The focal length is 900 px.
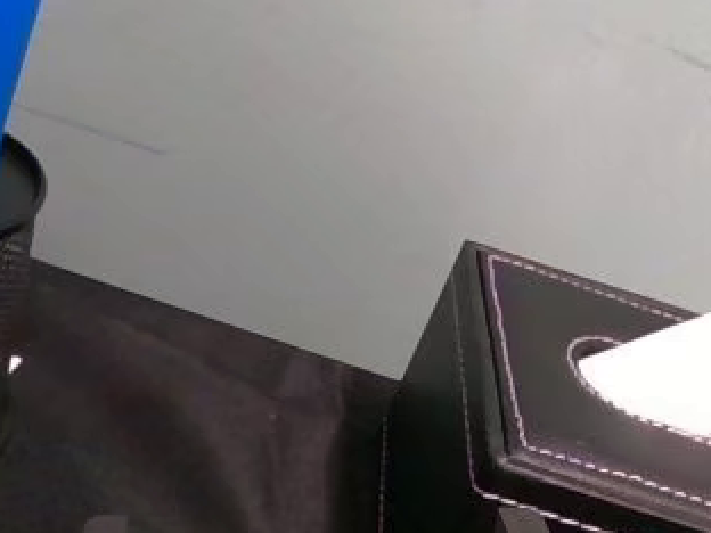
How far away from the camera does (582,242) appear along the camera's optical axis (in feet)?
2.15

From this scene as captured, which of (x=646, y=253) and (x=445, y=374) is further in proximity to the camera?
(x=646, y=253)

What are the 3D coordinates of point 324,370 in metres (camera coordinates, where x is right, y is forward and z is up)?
(-0.014, 0.404, -0.046)

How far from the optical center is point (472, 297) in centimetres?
30.4

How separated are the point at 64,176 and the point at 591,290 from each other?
46.3cm

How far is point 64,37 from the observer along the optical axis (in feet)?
2.03

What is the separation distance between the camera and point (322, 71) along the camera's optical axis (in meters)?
0.61

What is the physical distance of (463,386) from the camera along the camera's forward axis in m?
0.27

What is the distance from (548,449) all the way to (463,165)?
0.42 m

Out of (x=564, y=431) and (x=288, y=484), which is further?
(x=288, y=484)

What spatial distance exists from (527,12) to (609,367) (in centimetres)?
36.1

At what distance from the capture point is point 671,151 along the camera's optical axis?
2.032 ft

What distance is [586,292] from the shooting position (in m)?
0.33

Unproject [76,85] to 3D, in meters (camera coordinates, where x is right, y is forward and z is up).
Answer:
(-0.204, 0.635, 0.133)

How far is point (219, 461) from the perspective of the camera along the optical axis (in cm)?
32.5

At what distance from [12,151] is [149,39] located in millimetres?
370

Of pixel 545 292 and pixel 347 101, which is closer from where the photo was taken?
pixel 545 292

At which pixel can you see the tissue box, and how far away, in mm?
(659,502), 233 mm
